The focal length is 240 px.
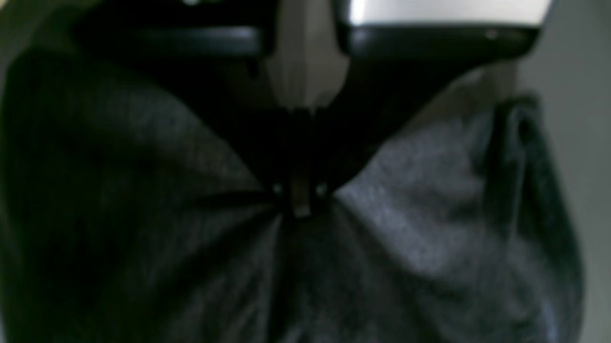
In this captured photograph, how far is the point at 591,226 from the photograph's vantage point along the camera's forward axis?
0.173 meters

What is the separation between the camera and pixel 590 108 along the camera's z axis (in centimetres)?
18.6

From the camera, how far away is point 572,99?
0.587 feet

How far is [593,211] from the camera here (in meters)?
0.176

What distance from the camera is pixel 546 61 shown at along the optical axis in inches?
6.86

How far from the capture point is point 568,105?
0.580 feet
